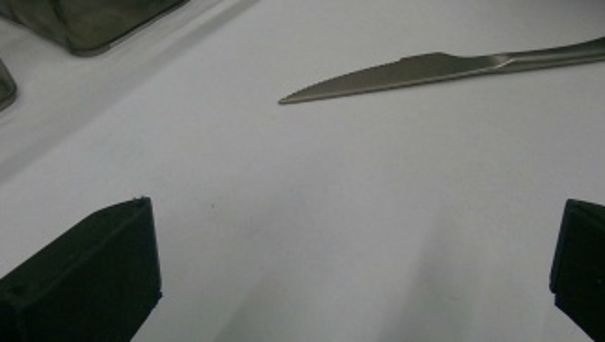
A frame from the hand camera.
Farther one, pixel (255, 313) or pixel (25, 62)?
Pixel (25, 62) is deeper.
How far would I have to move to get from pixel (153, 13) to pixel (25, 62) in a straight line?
Around 6.3 cm, point to point.
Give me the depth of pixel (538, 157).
Pixel (538, 157) sits about 18.0 cm away.
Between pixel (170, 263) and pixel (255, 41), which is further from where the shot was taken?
It's pixel (255, 41).
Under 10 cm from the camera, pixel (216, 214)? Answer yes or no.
No.
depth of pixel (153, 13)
Depth: 21.3 cm.
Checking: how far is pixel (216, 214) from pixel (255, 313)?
~3.9 cm
